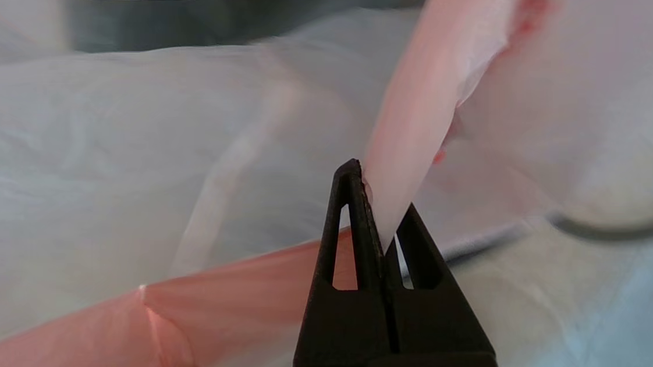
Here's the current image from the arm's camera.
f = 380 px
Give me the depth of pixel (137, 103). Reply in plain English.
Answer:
Pixel (137, 103) sits 20 inches from the camera.
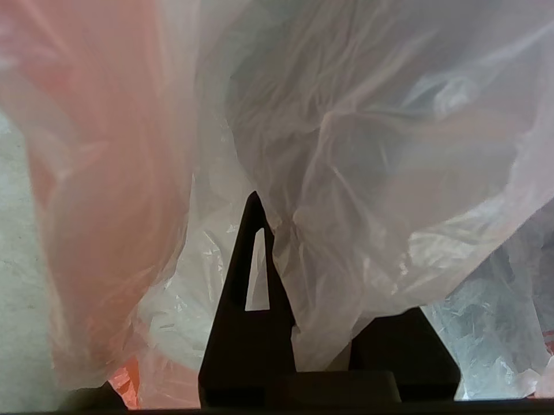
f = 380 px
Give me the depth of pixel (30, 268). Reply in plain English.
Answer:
Pixel (30, 268) sits 14 inches from the camera.
